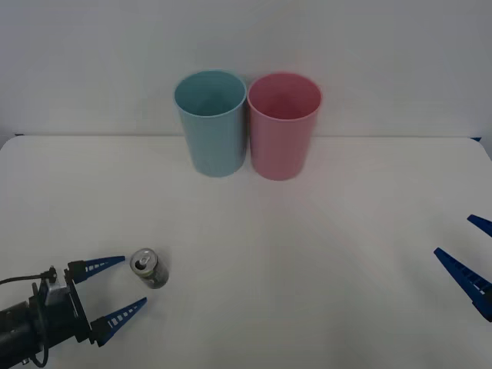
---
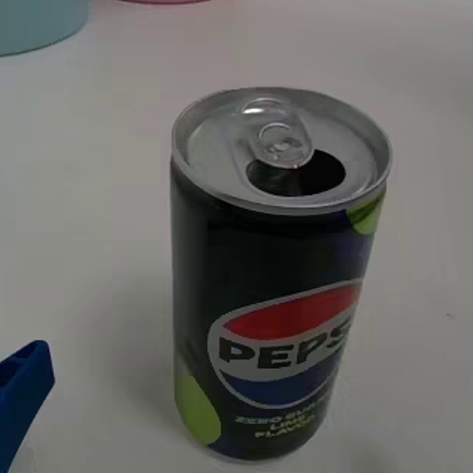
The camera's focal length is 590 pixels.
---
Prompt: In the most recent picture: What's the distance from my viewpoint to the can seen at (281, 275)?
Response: 13.0 cm

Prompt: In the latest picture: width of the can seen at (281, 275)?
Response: 4.9 cm

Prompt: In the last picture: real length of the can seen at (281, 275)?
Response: 11.1 cm

